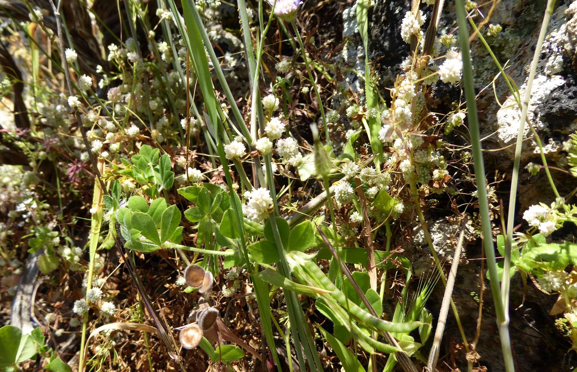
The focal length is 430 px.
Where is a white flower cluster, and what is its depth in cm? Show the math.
Pixel: (257, 204)
Endpoints: (251, 220), (263, 187)
Size in pixels = √((263 − 251)² + (220 − 187)²) = 35 px
Physical size ≈ 1.1 cm
Distance = focal length × physical size ÷ size in pixels = 430 × 1.1 ÷ 35 = 13.5 cm
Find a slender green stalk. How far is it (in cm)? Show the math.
Pixel: (437, 258)
Endpoints: (411, 181), (468, 352)
Size in pixels = √((468 − 411)² + (352 − 181)²) = 180 px
Physical size ≈ 7.2 cm
Distance = focal length × physical size ÷ size in pixels = 430 × 7.2 ÷ 180 = 17.2 cm
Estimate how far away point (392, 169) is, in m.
0.178
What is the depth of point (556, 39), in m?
0.170
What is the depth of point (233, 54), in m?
0.252
